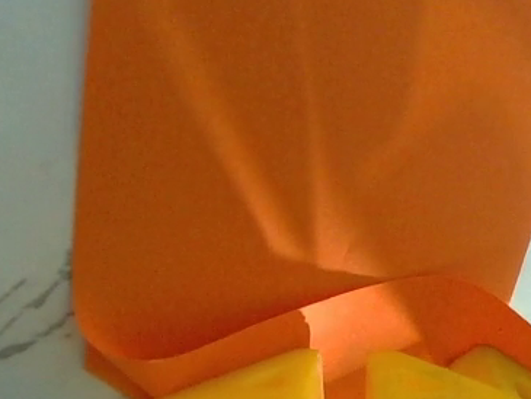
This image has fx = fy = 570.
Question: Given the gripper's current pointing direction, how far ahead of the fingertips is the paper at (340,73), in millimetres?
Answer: 5

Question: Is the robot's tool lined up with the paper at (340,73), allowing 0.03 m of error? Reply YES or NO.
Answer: NO

